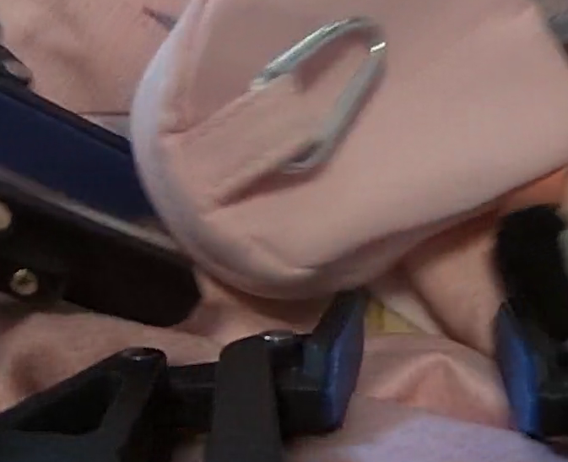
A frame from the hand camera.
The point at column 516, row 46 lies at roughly 15.5 centimetres from the camera.
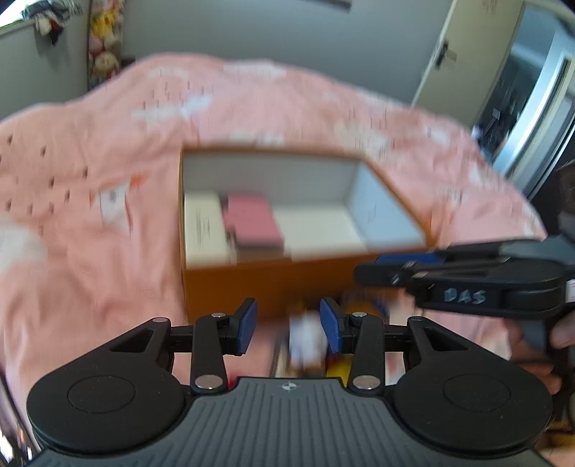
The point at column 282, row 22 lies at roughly 138.6 centimetres from the camera.
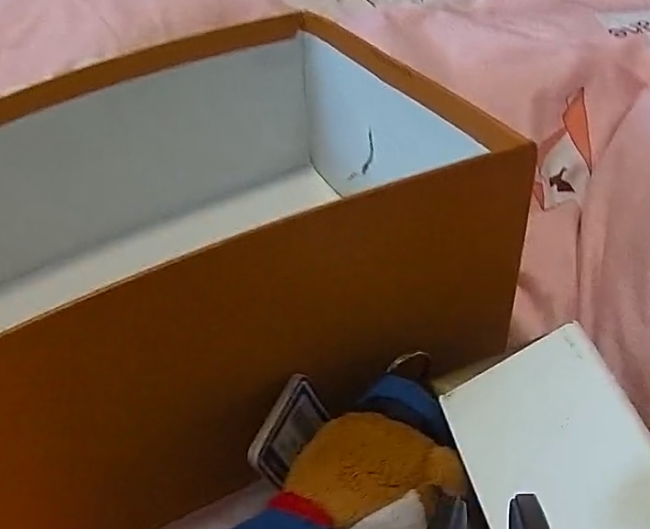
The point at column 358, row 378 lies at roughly 28.8 centimetres from the camera.
